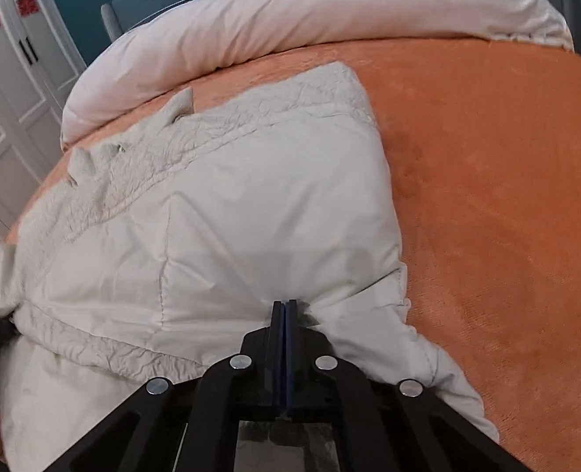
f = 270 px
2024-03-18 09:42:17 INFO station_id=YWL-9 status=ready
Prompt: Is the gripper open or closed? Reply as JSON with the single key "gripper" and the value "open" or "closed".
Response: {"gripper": "closed"}

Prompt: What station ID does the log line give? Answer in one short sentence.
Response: The station ID is YWL-9.

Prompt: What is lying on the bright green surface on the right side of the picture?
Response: The surface on the right is orange-brown rather than bright green, and a puffy white fabric item lies on it.

Prompt: How far does the camera sit from point (119, 278), in centimetres?
Response: around 12.9 centimetres

Prompt: Judge whether point (158, 288) lies more than 7 centimetres away from the camera. Write 1 for yes and 0 for no.
Response: 1

Prompt: I'd like to know which is nearer the camera: point (76, 327) or point (173, 378).
Response: point (173, 378)

Prompt: Judge whether the bed at (508, 173) lies more than 8 centimetres away from the camera. Write 1 for yes and 0 for no.
Response: 1

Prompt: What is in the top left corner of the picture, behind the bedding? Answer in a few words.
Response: White cabinet doors with dark handles

